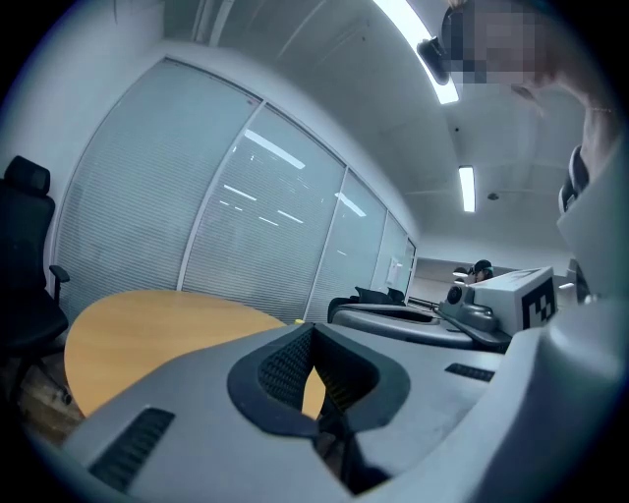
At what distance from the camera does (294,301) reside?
53.49 inches

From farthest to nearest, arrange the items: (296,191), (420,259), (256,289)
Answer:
(420,259) → (296,191) → (256,289)

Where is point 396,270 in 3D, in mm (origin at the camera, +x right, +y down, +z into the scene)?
(1658, 379, 2765)

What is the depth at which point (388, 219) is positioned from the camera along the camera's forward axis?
2.369 metres

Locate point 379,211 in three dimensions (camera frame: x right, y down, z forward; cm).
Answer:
(102.3, -63.1, 217.0)

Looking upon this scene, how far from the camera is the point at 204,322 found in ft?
1.842

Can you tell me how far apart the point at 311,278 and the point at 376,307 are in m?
1.341

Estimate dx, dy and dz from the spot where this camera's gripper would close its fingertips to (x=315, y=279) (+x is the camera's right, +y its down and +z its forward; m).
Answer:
(0.008, 0.227, 1.377)

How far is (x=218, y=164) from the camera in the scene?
2.829ft

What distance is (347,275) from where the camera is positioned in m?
1.794

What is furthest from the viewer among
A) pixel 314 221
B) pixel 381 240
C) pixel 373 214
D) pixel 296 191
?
pixel 381 240

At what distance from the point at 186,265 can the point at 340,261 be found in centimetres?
145.1

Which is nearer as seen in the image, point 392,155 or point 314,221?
point 314,221

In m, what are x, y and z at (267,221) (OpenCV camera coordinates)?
(-0.372, -0.243, 1.142)

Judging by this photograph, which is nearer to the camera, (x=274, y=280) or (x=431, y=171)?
(x=274, y=280)

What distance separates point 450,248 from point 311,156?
4133 mm

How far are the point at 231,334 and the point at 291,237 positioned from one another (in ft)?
2.933

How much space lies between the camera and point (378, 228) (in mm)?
2177

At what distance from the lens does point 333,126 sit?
1493mm

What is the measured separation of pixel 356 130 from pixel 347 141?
38.3 centimetres

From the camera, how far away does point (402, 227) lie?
2.769 metres

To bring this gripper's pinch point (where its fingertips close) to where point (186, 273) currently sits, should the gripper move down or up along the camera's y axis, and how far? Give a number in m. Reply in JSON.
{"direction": "down", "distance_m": 0.092}

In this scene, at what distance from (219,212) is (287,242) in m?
0.583

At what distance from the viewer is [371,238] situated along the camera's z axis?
6.783 feet

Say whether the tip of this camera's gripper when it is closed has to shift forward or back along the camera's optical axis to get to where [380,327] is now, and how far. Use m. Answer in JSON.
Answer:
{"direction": "back", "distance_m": 0.019}

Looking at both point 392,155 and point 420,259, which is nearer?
point 392,155

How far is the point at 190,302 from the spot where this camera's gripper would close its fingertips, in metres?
0.946
